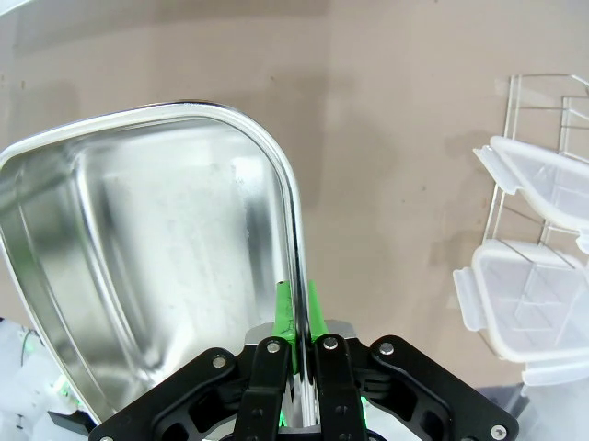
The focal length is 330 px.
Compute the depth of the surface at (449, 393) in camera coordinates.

8 centimeters from the camera.

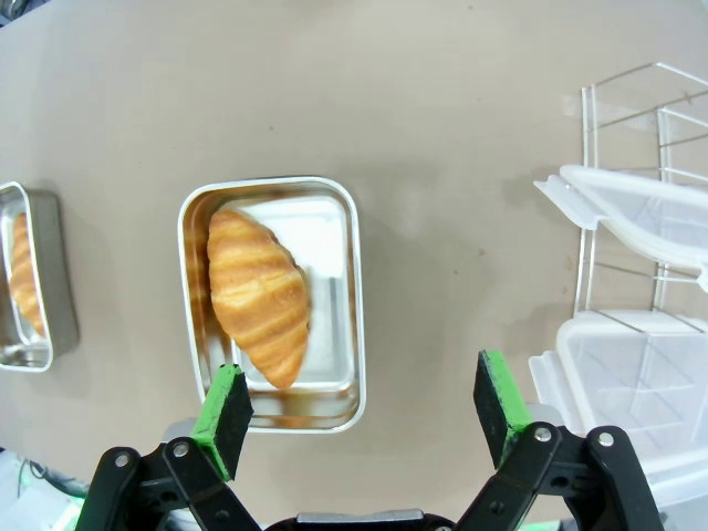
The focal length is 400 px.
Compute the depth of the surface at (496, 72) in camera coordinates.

28 centimeters from the camera.

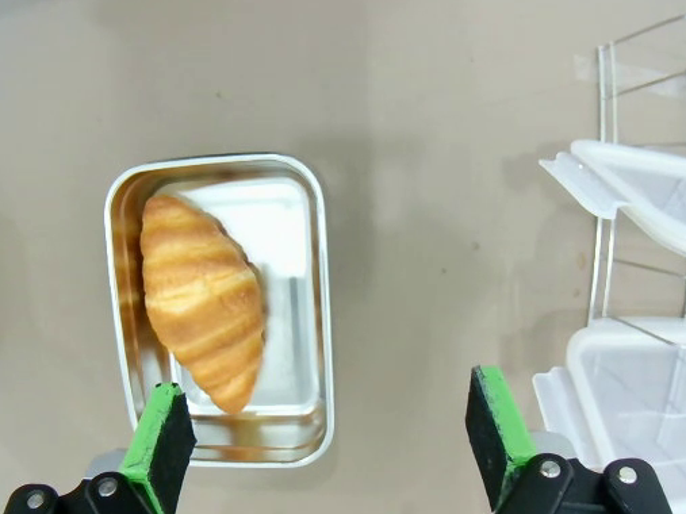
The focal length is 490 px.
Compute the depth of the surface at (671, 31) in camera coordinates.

29 centimeters from the camera.

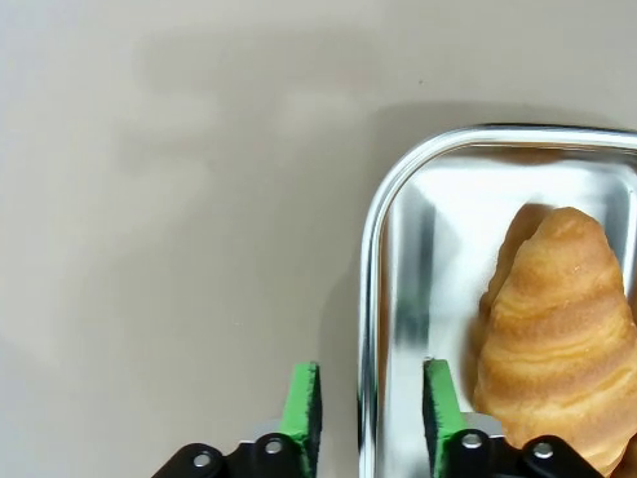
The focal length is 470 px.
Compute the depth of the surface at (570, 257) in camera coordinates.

13 centimeters from the camera.

